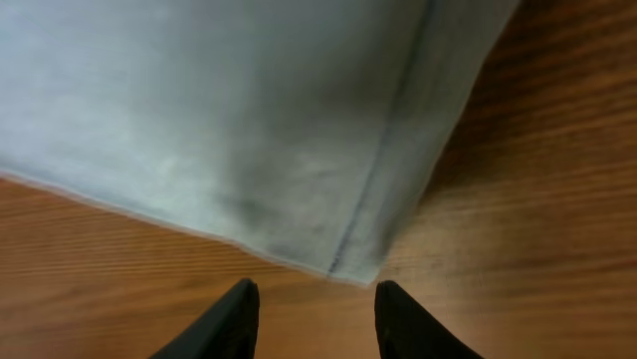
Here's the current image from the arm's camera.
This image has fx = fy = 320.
Prompt: how far away is the spot at (615,146) from the camera in this shot
Report lengths in inches.
Response: 2.9

Prompt: Of the spot at (365,88) and the spot at (359,295), which sits deeper in the scene?
Response: spot at (359,295)

Prompt: What distance separates the spot at (156,280) from the camera? Report lengths in inches.
Response: 5.8

Prompt: Please estimate how far the spot at (365,88) lies from the spot at (359,295). Report lengths in inches.
Response: 3.3

Prompt: Distance of the spot at (307,25) from the lens? Report lengths in inches.
Response: 2.7

Prompt: Is the spot at (247,71) or the spot at (507,277) the nearer one?
Response: spot at (247,71)

Prompt: How far is the spot at (307,25) away from the spot at (507,277)? Report lengths in inches.
Response: 3.9

